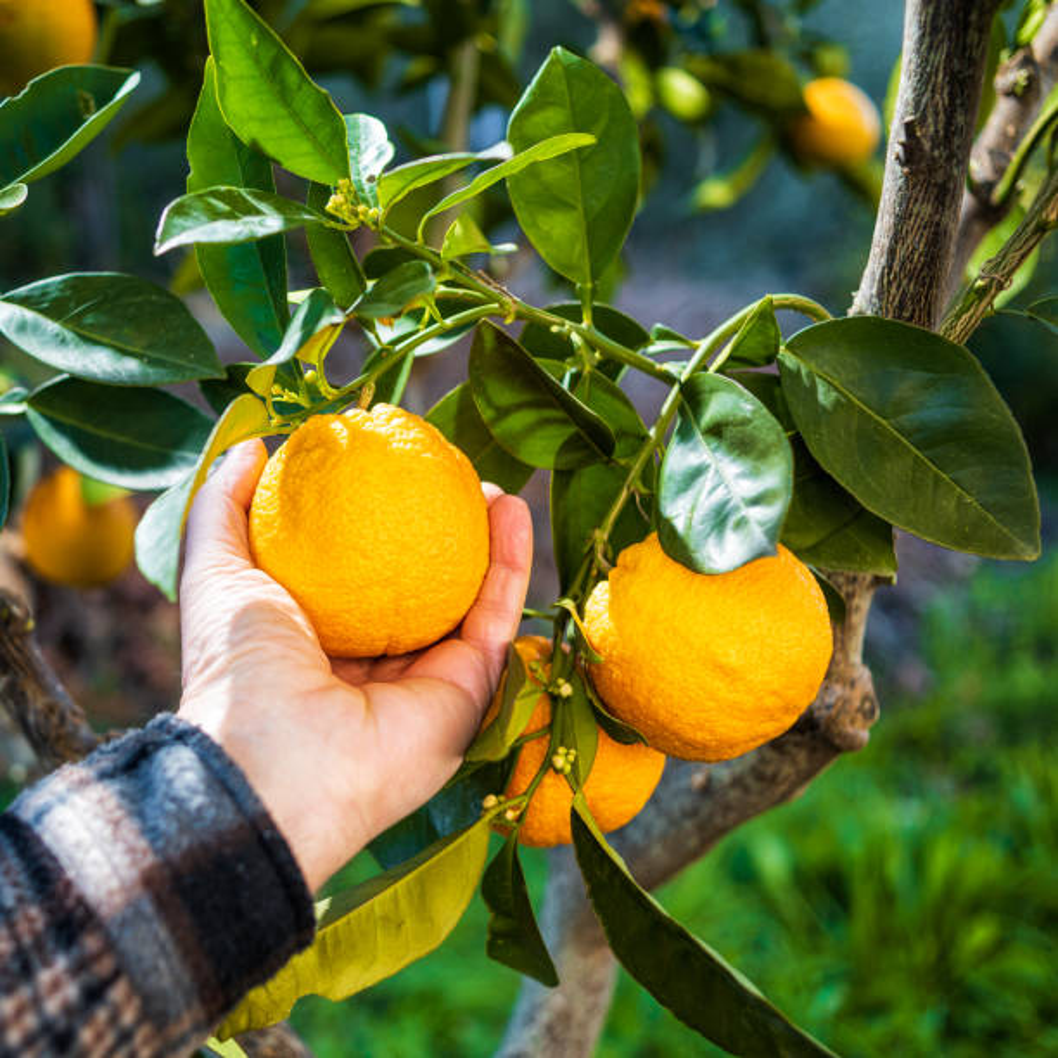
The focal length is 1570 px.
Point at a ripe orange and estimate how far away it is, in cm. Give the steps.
Pixel: (372, 529)
Edges: (313, 417), (433, 642)
Size in the image = sqrt((433 - 313)**2 + (642 - 417)**2) = 255 px
Actual size ~ 8.0 cm
Depth = focal length * actual size / size in the image = 1570 * 8.0 / 255 = 49.3 cm
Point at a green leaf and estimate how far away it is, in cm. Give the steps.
Pixel: (253, 261)
Edges: (208, 61), (267, 355)
Size in the image = sqrt((267 - 208)**2 + (355 - 61)**2) = 300 px
Actual size ~ 10.0 cm
Depth = focal length * actual size / size in the image = 1570 * 10.0 / 300 = 52.3 cm
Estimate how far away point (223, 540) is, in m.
0.529
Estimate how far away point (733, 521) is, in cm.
45.1
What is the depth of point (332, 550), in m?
0.487
